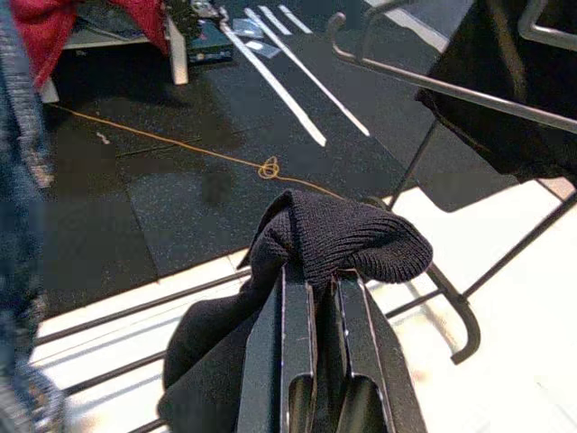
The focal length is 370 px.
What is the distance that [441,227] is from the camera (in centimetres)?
118.6

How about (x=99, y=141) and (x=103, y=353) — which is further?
(x=99, y=141)

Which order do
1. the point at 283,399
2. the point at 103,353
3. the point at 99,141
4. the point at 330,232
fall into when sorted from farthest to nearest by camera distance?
1. the point at 99,141
2. the point at 103,353
3. the point at 330,232
4. the point at 283,399

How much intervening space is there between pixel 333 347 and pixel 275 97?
1.464 meters

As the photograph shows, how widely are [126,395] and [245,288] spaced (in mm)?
761

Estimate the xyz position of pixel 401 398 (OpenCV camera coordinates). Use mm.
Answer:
(19, 31, 64)

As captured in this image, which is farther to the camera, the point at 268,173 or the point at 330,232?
the point at 268,173

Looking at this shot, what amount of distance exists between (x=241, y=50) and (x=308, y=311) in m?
1.749

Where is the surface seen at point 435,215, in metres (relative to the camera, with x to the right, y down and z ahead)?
(0.474, -0.004, 1.220)

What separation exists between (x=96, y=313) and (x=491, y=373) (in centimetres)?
94.0

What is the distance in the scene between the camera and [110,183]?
3.437 feet

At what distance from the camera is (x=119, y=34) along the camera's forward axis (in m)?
1.166

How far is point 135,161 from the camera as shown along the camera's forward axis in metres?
1.113

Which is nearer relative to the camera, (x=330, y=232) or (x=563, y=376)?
(x=330, y=232)

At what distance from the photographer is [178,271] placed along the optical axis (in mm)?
910

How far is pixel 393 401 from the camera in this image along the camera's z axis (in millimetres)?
63

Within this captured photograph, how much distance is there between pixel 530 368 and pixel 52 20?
1.469m

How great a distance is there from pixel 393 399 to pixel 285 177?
1.131 metres

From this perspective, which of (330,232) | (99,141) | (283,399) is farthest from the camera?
(99,141)

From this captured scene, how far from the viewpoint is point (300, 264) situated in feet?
0.291

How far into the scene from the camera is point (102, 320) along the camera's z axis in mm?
725

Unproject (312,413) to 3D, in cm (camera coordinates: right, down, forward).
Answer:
(0.4, 3.7, 6.9)

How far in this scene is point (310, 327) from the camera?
7.2cm
